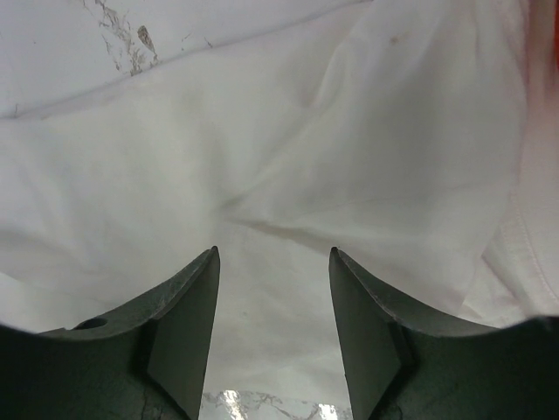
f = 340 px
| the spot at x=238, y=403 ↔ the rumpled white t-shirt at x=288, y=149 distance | 0.188 m |
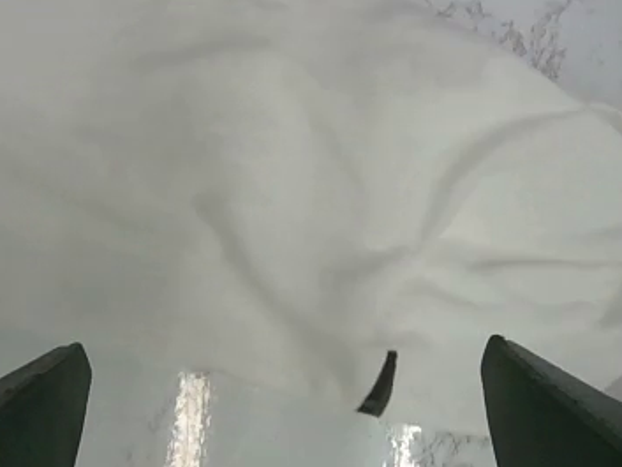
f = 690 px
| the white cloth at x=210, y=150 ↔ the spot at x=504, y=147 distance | 0.137 m |
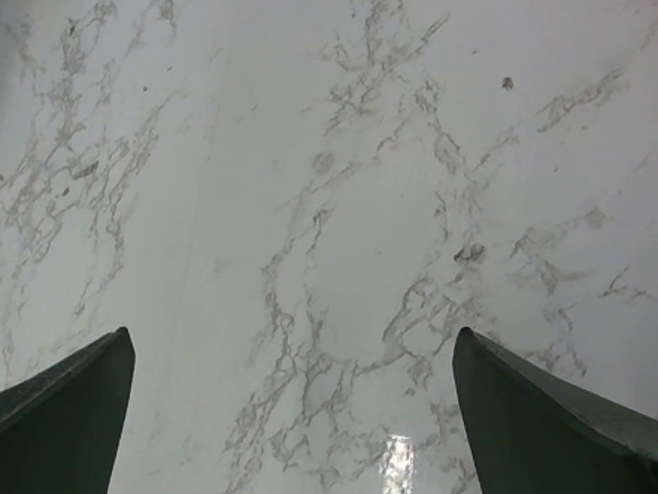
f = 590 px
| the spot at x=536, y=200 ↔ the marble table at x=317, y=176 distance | 0.111 m |
